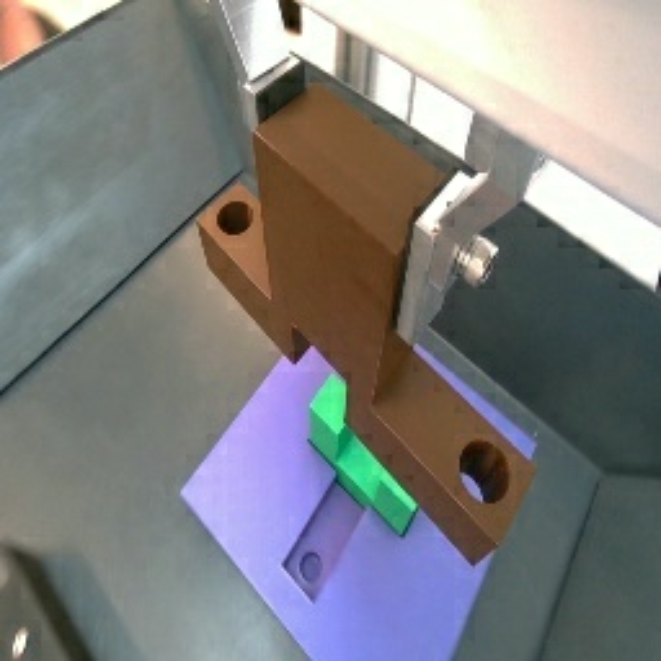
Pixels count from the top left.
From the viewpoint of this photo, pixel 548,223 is 36.1 centimeters away.
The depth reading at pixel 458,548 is 17.2 centimeters.
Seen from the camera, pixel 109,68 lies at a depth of 48.0 centimeters.
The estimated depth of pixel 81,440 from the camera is 42.0 centimeters.
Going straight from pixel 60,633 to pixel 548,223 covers 48.5 centimeters.
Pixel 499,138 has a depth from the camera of 8.9 centimeters.
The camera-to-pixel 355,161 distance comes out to 12.8 centimeters.
